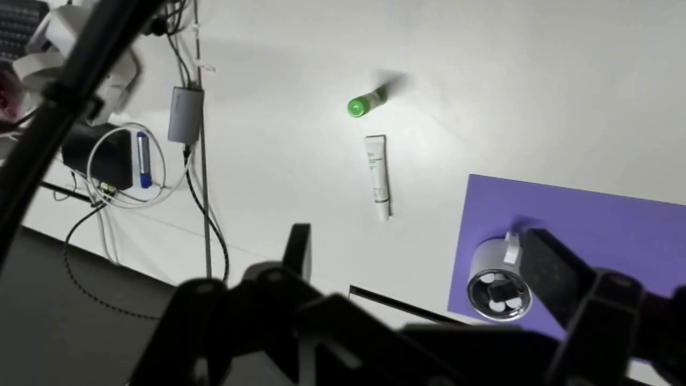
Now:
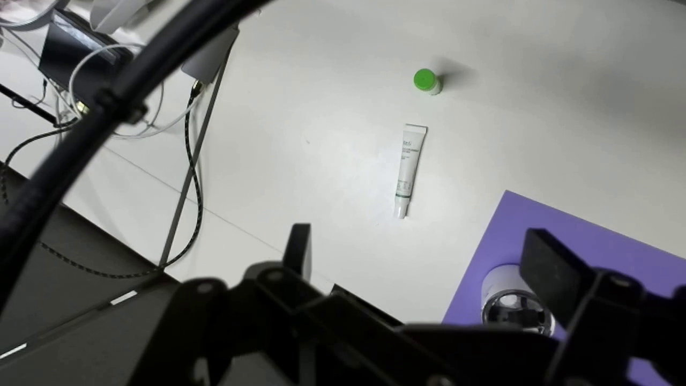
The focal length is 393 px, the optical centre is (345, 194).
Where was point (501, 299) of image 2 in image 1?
[483, 276]
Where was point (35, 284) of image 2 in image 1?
[116, 340]
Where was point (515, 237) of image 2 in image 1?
[492, 214]
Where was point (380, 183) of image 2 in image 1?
[360, 193]
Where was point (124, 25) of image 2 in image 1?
[114, 110]
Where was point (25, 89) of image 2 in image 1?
[61, 181]
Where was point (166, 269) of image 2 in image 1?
hidden
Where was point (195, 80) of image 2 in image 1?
[183, 144]
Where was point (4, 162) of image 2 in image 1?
[64, 240]
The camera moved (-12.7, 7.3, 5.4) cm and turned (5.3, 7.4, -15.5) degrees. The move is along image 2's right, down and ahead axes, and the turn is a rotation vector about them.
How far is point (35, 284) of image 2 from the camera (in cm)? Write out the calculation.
Match in image 1: (116, 340)
Lens distortion: small
Without the rotation = (116, 340) rotated by (-5.3, -7.4, 15.5) degrees = (-9, 315)
Parallax in x = -9 - 35 = -44 px
Pixels from centre = -9 - 345 = -354 px
Depth = (focal length * move right - pixels from centre * move ahead) / parallax = (393 * (-12.7) - (-354) * 5.4) / (-44) = (-4991.1 - (-1911.6)) / (-44) = -3079.5 / (-44) = 70.0 cm
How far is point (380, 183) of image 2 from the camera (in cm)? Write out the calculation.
Match in image 1: (360, 193)
Lens distortion: small
Without the rotation = (360, 193) rotated by (-5.3, -7.4, 15.5) degrees = (304, 226)
Parallax in x = 304 - 380 = -76 px
Pixels from centre = 304 - 345 = -41 px
Depth = (focal length * move right - pixels from centre * move ahead) / parallax = (393 * (-12.7) - (-41) * 5.4) / (-76) = (-4991.1 - (-221.4)) / (-76) = -4769.7 / (-76) = 62.8 cm
